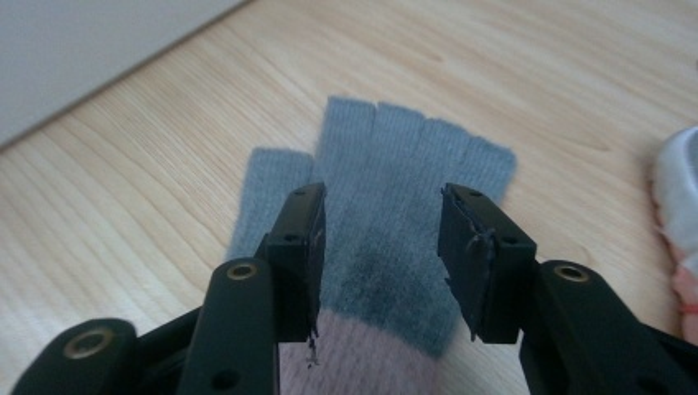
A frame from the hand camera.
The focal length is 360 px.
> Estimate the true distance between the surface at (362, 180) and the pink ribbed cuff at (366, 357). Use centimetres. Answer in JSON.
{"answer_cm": 7.3}
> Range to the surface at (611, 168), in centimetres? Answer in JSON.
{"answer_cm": 17.3}
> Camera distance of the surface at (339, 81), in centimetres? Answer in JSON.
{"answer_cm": 19.7}
